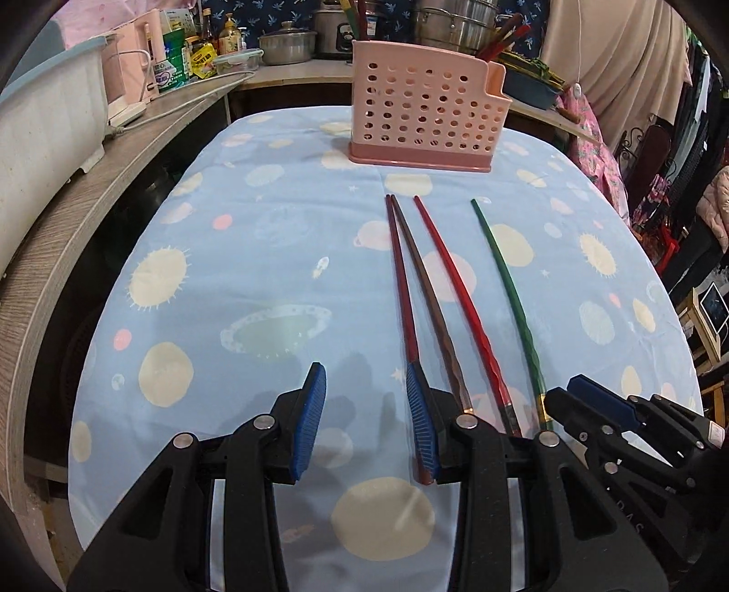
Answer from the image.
Question: Is the spot at pixel 496,443 nearer than 3cm to the camera or not? True or false?
Answer: False

Question: Tell me: the spot at pixel 500,92 or the spot at pixel 318,299, which is nearer the camera? Reply in plain English.
Answer: Looks like the spot at pixel 318,299.

Question: Depth-wise, the spot at pixel 194,195 or the spot at pixel 473,303: which comes first? Reply in plain English.
Answer: The spot at pixel 473,303 is closer to the camera.

Question: Estimate the distance from the camera to the spot at pixel 477,261. Reply in plain English.
Answer: Roughly 21.9cm from the viewpoint.

Question: How far back from the lens is the spot at pixel 360,262? Reply in plain English.
Answer: Close to 21.0cm.

